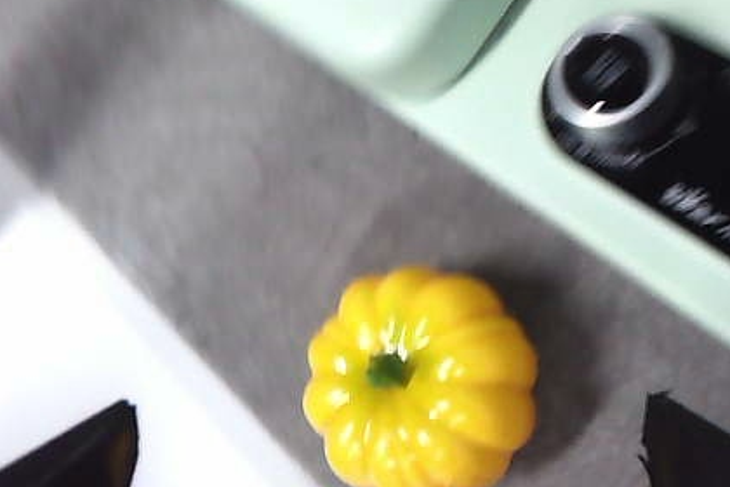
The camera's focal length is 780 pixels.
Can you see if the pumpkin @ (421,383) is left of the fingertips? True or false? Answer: False.
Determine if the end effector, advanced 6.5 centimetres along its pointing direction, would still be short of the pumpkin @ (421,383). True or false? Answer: True.
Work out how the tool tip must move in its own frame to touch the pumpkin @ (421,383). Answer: 1.0 centimetres to the right; 6.4 centimetres down; 11.5 centimetres forward.
